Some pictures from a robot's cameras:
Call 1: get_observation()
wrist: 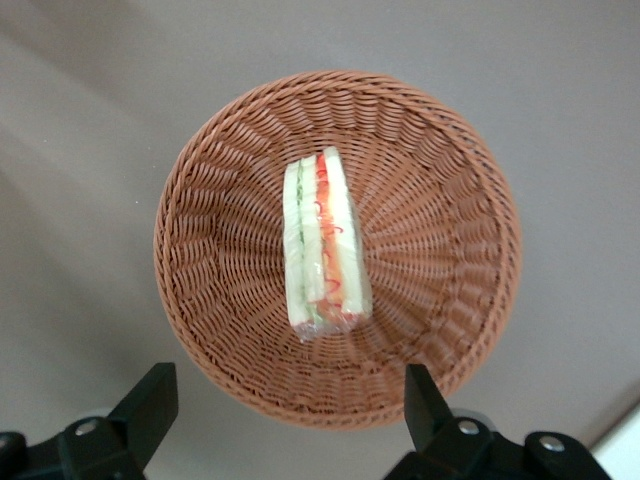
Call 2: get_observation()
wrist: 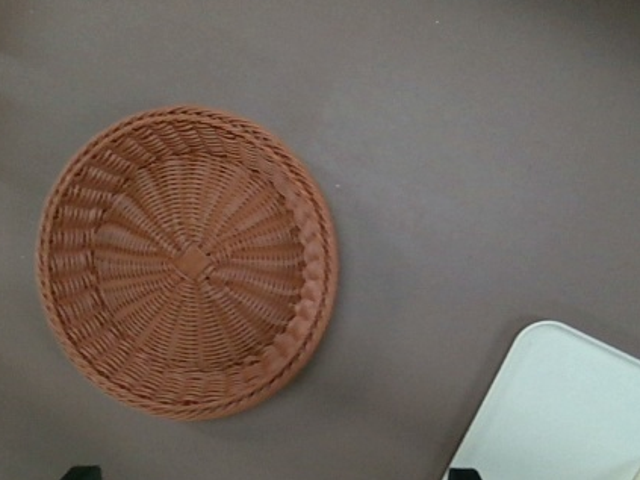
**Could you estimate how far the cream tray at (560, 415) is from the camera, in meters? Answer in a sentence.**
The depth is 0.558 metres.

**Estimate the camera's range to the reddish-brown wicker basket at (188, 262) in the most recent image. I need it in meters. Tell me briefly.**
Close to 0.588 metres.

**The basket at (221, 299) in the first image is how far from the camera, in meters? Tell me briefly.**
Looks like 0.363 metres.

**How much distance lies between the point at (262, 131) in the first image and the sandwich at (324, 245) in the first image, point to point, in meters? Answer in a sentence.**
I get 0.125 metres.

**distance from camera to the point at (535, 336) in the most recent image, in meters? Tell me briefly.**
0.561 metres.

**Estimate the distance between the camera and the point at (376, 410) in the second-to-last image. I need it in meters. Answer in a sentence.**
I'd say 0.328 metres.

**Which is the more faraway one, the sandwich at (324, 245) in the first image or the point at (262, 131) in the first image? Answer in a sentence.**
The more distant is the point at (262, 131) in the first image.

